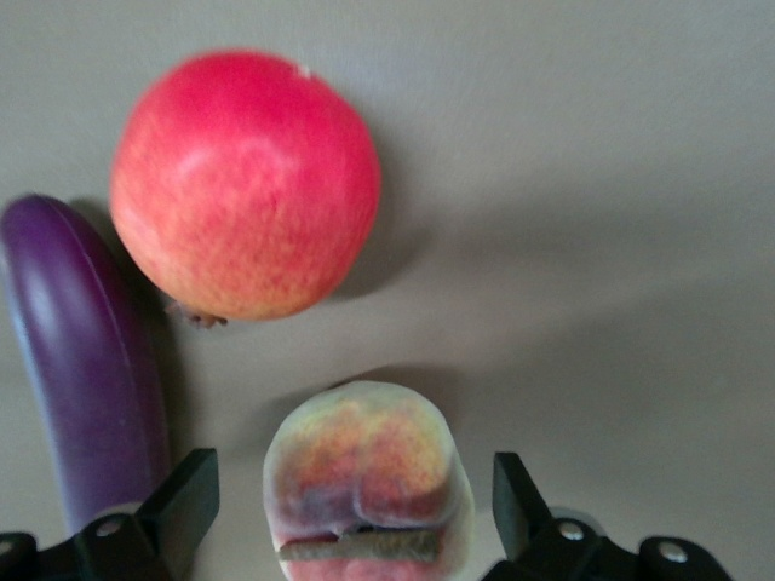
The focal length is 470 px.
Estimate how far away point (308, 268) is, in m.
0.130
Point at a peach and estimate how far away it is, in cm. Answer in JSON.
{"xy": [369, 499], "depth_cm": 13.9}
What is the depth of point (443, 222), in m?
0.181
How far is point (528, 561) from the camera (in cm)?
9.4
